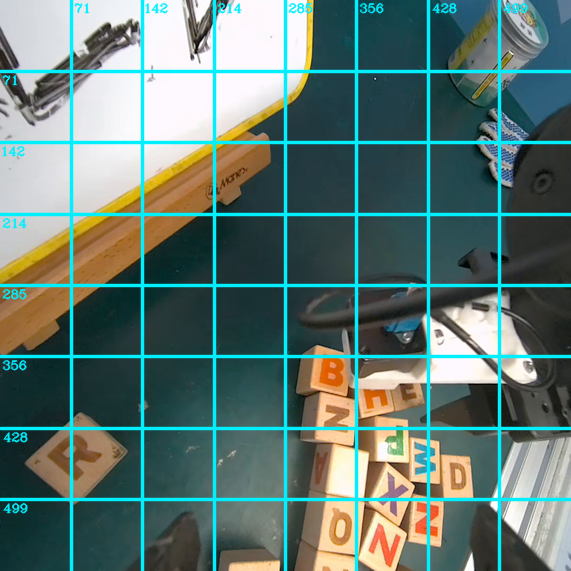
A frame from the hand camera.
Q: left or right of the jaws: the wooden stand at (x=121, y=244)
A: Left
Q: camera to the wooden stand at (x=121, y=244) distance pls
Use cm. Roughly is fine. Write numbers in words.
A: Eighteen centimetres
